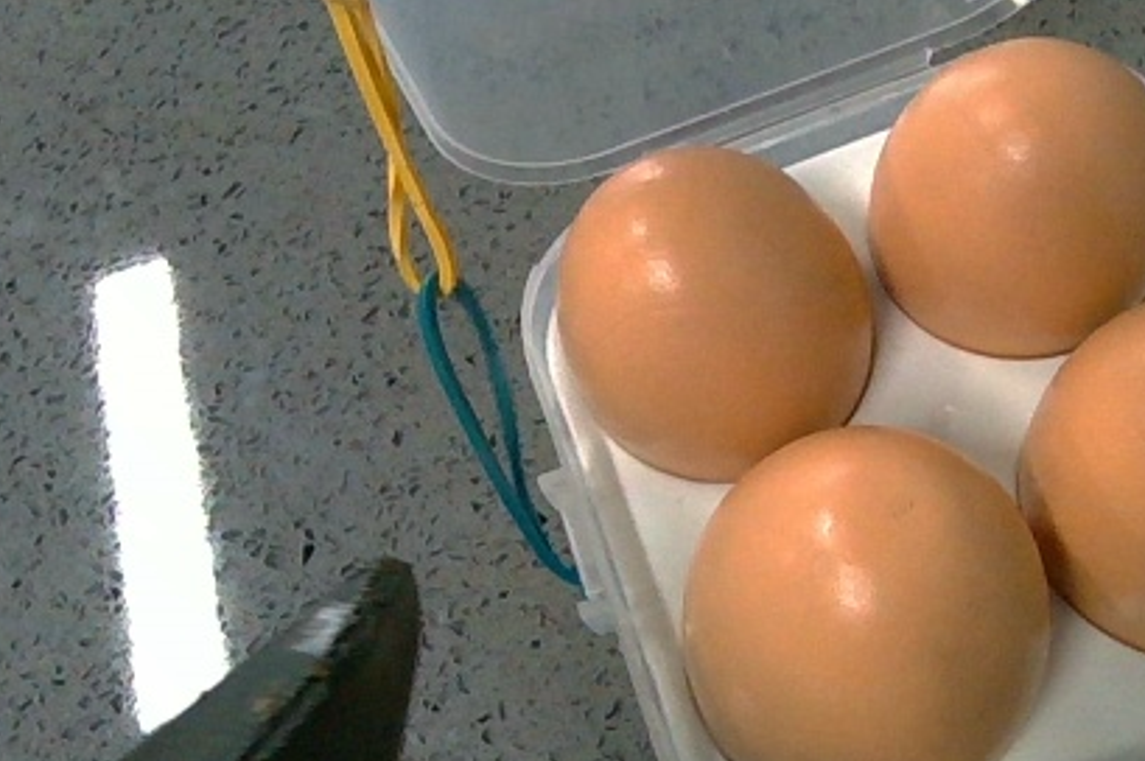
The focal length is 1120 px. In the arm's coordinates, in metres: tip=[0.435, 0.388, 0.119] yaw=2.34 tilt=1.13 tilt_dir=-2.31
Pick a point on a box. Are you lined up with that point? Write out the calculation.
Box: pixel (1096, 734)
Going straight down, the gripper lands at: (813, 647)
Offset right in the image ≈ 0.031 m
Offset up in the image ≈ -0.004 m
Image right, in the arm's axes = (cos(yaw), sin(yaw)) = (cos(2.34), sin(2.34)) = (-0.696, 0.718)
Image up, in the arm's axes = (-sin(yaw), cos(yaw)) = (-0.718, -0.696)
Move = offset right * image right + offset up * image up = 0.031 * (-0.696, 0.718) + (-0.004) * (-0.718, -0.696) = (-0.019, 0.025) m
New position = tip + move = (0.435, 0.388) + (-0.019, 0.025) = (0.416, 0.413) m
Distance to move = sqrt((-0.019)^2 + 0.025^2) = 0.031 m
Lined up (within 0.02 m)? 0.031 >= 0.02, so no
